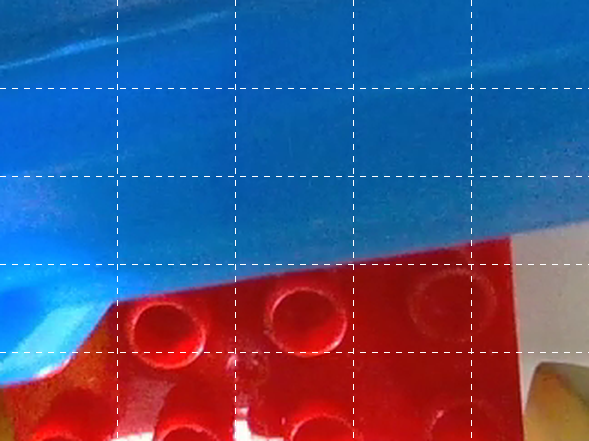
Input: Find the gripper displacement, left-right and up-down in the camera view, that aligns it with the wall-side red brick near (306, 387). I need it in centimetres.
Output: Right 0.6 cm, up 0.8 cm.
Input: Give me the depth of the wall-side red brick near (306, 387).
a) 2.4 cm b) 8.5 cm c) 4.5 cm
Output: b
